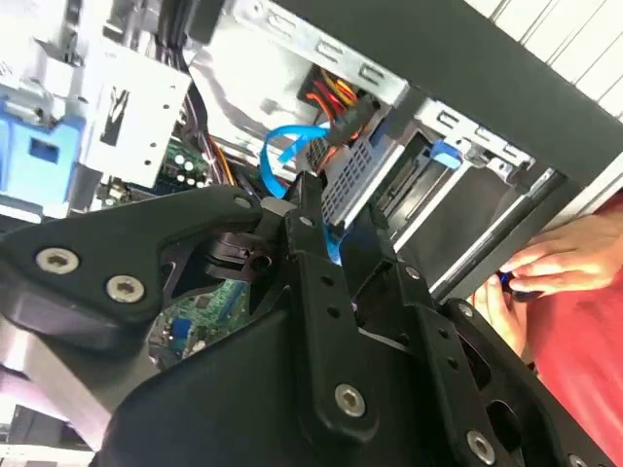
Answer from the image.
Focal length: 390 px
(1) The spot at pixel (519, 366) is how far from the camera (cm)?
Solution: approx. 10.5 cm
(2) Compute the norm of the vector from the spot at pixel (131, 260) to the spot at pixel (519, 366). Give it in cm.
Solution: approx. 10.2 cm
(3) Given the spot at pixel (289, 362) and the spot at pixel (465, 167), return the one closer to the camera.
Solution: the spot at pixel (289, 362)
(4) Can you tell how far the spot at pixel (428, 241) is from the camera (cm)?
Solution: approx. 31.9 cm
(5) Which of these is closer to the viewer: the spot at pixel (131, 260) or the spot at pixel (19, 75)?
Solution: the spot at pixel (131, 260)
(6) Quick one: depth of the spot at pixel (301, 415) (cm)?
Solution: approx. 6.5 cm
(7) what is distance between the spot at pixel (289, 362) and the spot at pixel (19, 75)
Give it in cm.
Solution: approx. 16.2 cm
